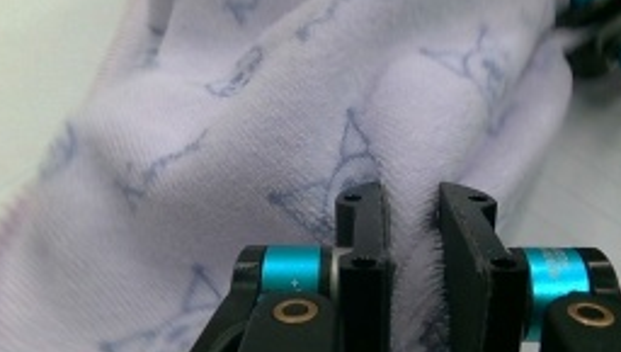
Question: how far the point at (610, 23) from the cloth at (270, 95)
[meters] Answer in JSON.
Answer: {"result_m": 0.173}

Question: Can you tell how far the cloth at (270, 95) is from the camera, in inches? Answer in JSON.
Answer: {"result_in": 4.3}

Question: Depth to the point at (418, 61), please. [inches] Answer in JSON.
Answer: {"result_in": 5.1}

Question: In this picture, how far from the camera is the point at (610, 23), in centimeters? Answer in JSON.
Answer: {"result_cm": 21.0}

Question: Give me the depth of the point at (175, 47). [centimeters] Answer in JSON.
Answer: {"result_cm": 17.0}

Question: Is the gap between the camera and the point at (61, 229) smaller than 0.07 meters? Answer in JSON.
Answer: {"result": false}

